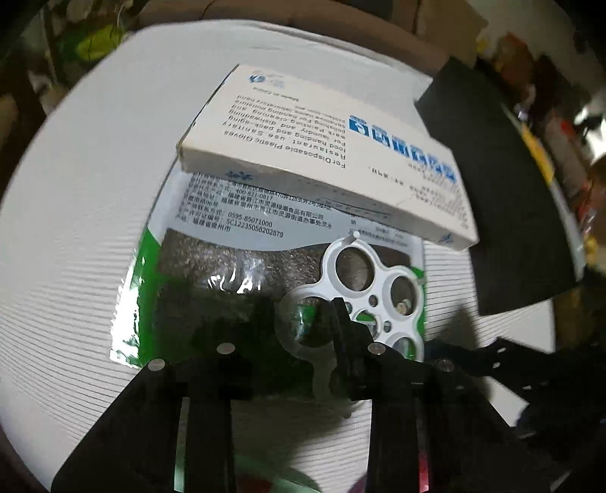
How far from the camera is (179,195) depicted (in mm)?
143

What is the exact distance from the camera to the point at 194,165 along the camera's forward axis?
14.3cm

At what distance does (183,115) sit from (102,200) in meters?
0.109

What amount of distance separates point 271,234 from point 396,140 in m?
0.155

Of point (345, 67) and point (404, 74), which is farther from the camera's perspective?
point (404, 74)

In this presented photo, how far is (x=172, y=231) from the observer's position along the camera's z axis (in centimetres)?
13.4

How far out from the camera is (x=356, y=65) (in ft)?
0.992

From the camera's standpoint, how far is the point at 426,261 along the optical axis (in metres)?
0.192

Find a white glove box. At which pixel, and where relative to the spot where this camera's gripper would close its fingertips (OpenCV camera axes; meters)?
(322, 152), offset (0.016, -0.103, 0.027)

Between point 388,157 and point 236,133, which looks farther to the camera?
point 388,157

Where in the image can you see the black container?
[504, 197]

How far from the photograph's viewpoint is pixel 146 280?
122mm

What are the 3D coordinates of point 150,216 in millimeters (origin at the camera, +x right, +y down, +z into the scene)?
(-108, -22, 142)

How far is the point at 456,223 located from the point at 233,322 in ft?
0.684

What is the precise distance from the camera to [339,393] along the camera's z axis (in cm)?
13.0

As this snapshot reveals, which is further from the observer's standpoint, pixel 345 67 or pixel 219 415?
pixel 345 67

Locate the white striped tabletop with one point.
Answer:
(76, 228)

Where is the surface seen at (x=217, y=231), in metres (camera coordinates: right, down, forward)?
(-0.053, -0.010, 0.143)

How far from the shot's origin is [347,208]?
0.555 feet

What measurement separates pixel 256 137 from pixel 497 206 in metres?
0.246

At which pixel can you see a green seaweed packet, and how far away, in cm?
(212,266), 13.6 cm
